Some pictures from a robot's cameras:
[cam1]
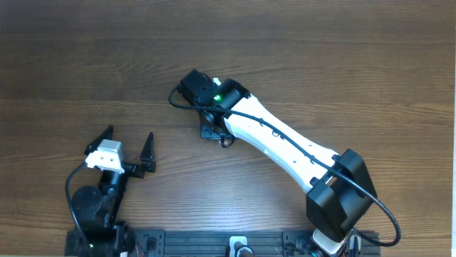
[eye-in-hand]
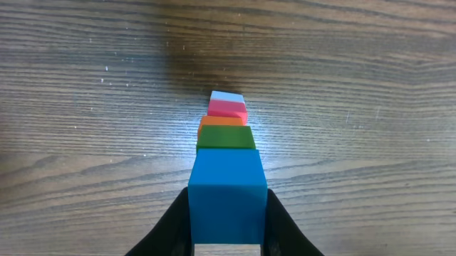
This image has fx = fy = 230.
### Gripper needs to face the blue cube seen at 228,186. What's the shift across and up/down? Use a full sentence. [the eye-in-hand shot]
Aligning the claw with the blue cube seen at 228,186 in the tool frame takes 0.0 inches right and 0.9 inches up.

